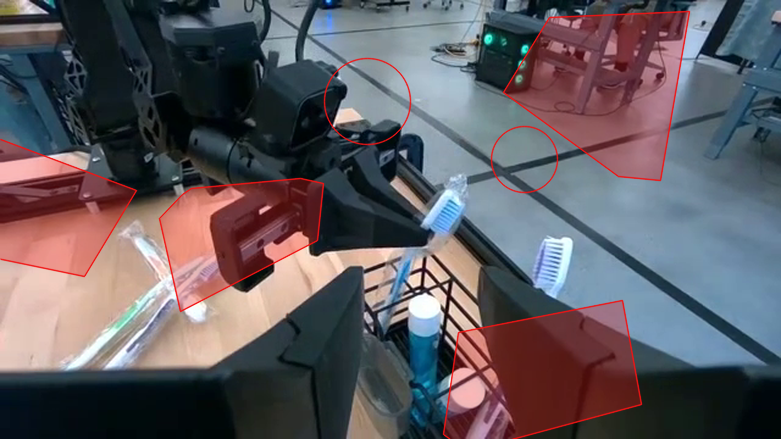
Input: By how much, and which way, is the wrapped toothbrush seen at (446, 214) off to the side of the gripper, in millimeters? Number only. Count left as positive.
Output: -24
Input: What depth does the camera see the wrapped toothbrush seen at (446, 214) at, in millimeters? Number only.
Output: 238
